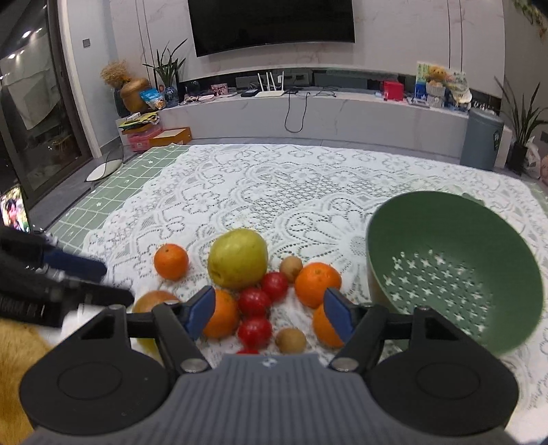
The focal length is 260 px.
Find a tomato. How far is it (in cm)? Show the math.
Location: (253, 301)
Edges: (238, 303), (271, 301)
Size in the image = sqrt((271 - 238)^2 + (303 - 301)^2) = 33 px
True size ≈ 3.2 cm
Distance from the camera = focal length * true size / size in the image = 260 * 3.2 / 33 = 25.2 cm
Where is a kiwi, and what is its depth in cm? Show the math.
Location: (290, 340)
Edges: (274, 340), (307, 340)
Size in the image = 307 - 274 = 33 px
True size ≈ 2.8 cm
Distance from the camera = focal length * true size / size in the image = 260 * 2.8 / 33 = 22.1 cm
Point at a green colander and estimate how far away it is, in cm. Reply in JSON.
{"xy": [445, 240], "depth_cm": 25.6}
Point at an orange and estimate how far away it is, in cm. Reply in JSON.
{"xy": [221, 318], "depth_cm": 21.8}
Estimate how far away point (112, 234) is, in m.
0.38
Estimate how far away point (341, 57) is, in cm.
144.8
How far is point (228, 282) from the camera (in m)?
0.24
